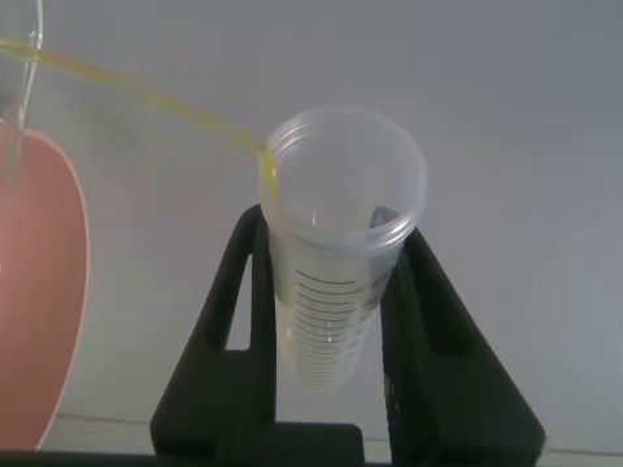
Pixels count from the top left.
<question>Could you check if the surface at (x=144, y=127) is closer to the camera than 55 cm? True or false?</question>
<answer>true</answer>
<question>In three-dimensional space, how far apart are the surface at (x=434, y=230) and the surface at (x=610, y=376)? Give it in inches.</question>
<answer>Looks like 9 in.</answer>
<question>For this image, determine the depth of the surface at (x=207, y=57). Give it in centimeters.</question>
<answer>Its depth is about 25 cm.</answer>
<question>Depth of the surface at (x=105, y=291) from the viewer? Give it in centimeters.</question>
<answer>30 cm or so.</answer>
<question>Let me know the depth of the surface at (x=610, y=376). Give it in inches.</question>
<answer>Depth: 15 in.</answer>
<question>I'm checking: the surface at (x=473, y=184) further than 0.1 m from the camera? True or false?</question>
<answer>true</answer>
